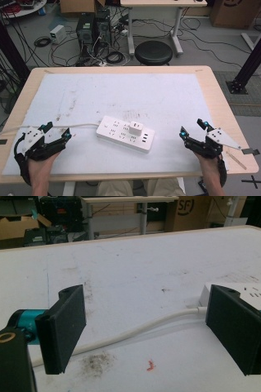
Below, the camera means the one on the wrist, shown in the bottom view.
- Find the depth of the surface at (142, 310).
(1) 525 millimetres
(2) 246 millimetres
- (2)
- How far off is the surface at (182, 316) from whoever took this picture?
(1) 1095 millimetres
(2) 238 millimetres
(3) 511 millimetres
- (2)
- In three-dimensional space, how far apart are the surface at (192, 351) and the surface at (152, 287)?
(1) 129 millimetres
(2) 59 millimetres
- (1)
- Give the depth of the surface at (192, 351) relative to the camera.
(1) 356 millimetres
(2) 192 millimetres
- (2)
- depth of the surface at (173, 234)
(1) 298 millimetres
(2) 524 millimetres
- (2)
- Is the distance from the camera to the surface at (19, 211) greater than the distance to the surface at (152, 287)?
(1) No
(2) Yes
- (2)
